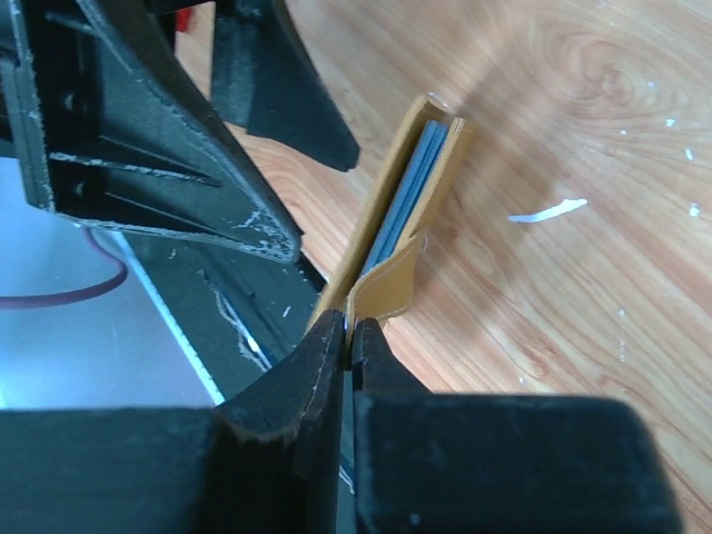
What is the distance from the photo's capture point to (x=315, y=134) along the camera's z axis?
8.81 inches

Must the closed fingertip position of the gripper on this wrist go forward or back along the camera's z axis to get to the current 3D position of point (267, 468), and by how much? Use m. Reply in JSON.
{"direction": "back", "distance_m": 0.101}

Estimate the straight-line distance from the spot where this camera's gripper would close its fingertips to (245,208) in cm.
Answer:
5.1

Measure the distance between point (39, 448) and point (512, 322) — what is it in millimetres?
208

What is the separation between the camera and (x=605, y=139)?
191 mm

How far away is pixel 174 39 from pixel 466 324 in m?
0.182

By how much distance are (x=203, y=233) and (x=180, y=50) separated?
25.1 cm

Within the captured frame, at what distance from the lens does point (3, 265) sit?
570 millimetres

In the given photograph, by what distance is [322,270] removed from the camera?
28.4 cm

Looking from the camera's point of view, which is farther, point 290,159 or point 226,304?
point 226,304

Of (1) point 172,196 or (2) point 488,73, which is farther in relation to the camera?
(2) point 488,73

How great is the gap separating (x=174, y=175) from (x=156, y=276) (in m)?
0.250

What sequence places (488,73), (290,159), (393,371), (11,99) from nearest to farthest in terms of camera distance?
(393,371)
(11,99)
(488,73)
(290,159)

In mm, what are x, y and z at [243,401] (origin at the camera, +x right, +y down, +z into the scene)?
(-19, 23, 81)

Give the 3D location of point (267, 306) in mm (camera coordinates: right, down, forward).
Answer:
(-57, 26, 312)

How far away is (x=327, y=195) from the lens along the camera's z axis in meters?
0.278

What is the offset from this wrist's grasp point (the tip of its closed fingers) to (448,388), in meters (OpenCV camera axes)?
(0.048, 0.044, 0.090)

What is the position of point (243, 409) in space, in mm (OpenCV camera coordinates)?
(-17, 22, 75)

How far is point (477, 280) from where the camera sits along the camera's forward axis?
227mm

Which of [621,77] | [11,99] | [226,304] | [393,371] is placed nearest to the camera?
[393,371]

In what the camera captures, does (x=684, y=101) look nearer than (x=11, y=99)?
No

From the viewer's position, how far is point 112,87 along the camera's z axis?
0.140 meters

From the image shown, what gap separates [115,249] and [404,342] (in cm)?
28.9

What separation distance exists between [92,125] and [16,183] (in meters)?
0.494

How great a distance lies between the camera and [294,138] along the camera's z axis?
227 millimetres

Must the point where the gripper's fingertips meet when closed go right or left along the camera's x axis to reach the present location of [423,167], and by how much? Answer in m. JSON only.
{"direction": "right", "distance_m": 0.030}

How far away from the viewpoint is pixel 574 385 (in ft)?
0.666
